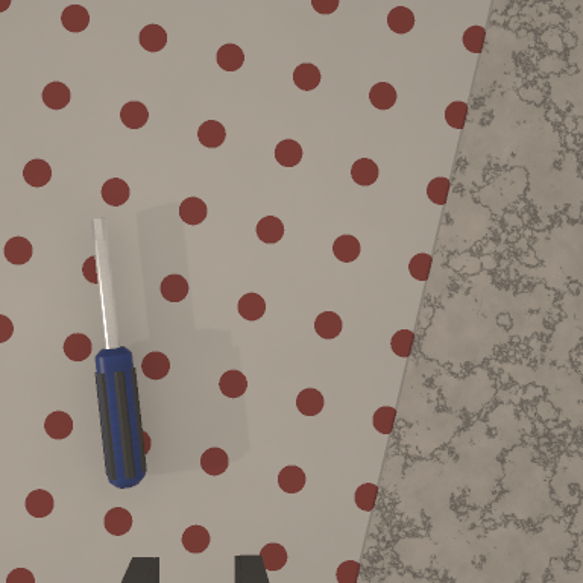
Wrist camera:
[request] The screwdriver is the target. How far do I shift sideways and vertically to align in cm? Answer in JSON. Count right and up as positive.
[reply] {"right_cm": -4.0, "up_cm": 2.6}
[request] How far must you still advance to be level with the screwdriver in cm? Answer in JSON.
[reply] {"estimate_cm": 11.6}
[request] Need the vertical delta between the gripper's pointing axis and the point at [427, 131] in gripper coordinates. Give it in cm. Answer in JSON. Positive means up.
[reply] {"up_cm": 14.1}
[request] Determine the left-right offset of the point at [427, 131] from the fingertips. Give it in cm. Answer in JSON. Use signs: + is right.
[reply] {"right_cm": 10.4}
